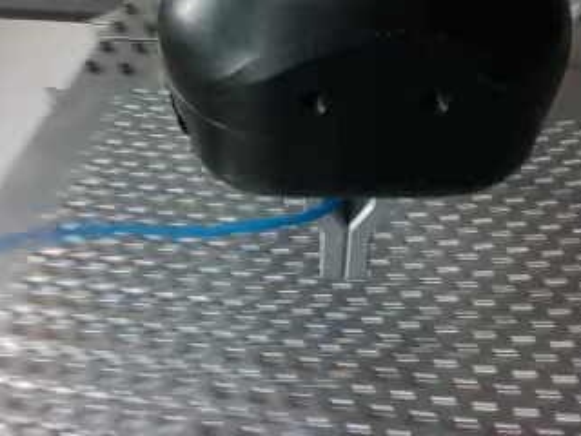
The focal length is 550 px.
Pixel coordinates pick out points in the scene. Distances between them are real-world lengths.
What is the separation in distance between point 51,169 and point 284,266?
0.185m

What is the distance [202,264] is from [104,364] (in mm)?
78

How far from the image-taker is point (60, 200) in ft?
1.217

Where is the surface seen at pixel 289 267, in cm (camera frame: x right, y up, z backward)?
(-0.1, -3.0, -32.6)

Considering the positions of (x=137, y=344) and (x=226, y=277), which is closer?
(x=137, y=344)

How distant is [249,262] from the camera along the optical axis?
1.083 feet

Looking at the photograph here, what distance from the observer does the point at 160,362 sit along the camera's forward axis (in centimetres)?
29.1

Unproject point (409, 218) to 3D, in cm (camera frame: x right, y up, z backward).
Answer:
(7.5, -0.1, -34.6)

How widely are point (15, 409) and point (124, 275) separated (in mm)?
89

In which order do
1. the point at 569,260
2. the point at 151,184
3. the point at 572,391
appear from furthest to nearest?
the point at 151,184 > the point at 569,260 > the point at 572,391

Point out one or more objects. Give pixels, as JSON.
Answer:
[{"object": "blue cable", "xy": [184, 229]}]

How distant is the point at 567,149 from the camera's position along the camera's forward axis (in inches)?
14.90

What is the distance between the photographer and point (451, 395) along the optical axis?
0.895 ft

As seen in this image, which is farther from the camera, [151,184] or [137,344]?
[151,184]

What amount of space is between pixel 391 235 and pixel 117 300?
16.7 centimetres

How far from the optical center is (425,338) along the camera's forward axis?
0.960 feet

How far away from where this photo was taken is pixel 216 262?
1.087 ft

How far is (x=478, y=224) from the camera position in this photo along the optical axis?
13.41 inches
